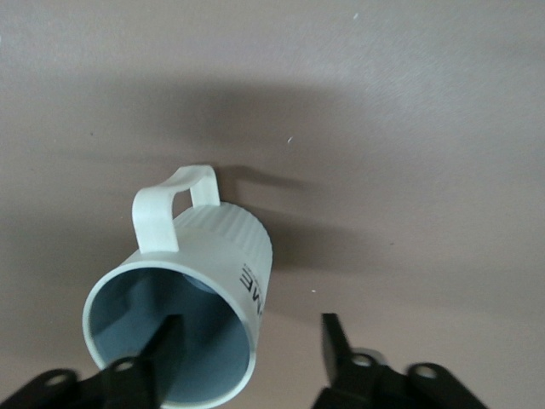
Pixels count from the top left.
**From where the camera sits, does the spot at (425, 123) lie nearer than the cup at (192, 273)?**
No

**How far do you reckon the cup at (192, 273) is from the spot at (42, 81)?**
169 mm

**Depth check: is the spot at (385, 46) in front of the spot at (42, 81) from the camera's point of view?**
Yes

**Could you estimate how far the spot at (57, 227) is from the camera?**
238 mm

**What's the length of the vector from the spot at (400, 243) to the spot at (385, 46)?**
117 mm

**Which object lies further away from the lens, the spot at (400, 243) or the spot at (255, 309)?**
The spot at (400, 243)

